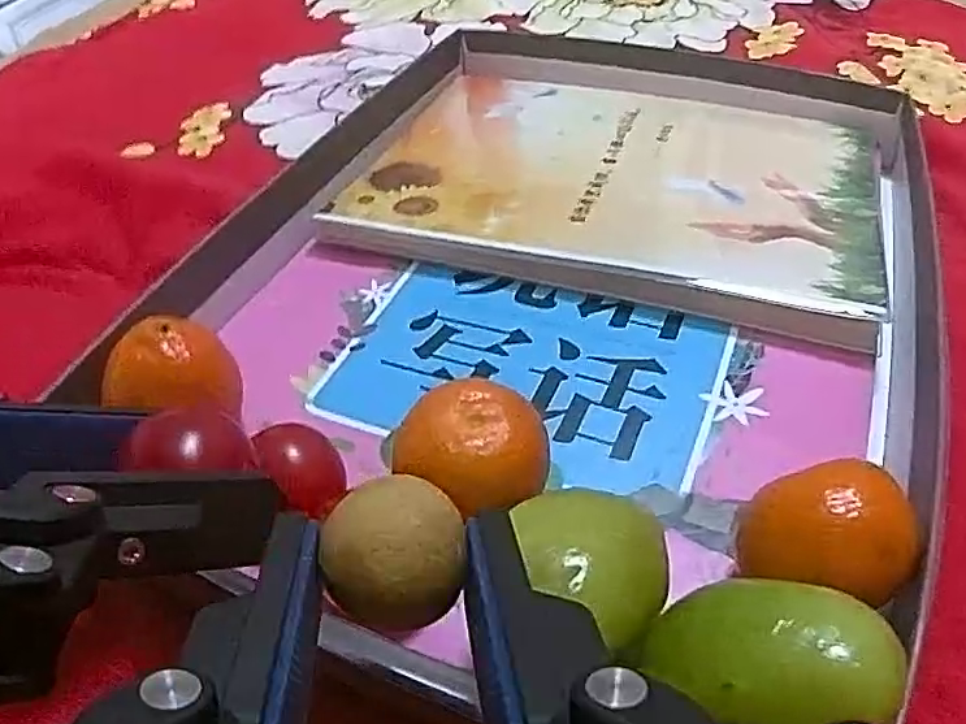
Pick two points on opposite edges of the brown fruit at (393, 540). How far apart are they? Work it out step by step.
Physical span ≈ 2.4 cm
Edges: (393, 475), (393, 636)
Span in pixels = 636 - 475 = 161 px
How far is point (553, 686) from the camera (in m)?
0.078
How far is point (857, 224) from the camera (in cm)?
25.3
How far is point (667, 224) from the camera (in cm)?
26.6
